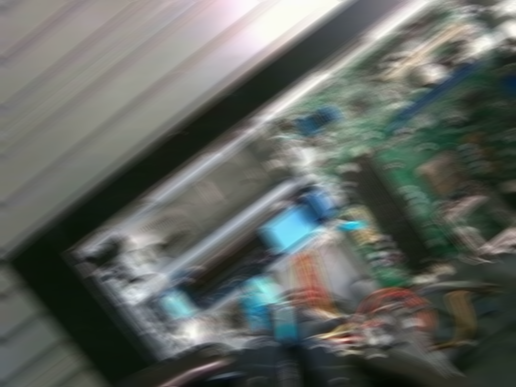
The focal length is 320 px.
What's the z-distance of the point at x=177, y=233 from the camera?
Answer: 310 mm
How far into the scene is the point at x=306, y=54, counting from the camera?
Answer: 175 mm
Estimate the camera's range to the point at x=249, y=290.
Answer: 211 mm
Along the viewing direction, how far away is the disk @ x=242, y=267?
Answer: 205 mm
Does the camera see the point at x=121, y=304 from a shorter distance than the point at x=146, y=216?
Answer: yes
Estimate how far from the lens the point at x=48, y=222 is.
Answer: 362 mm
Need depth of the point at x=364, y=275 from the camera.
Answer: 360 mm
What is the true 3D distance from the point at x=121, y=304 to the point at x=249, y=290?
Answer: 79 mm
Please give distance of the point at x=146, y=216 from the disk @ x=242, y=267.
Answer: 98 mm
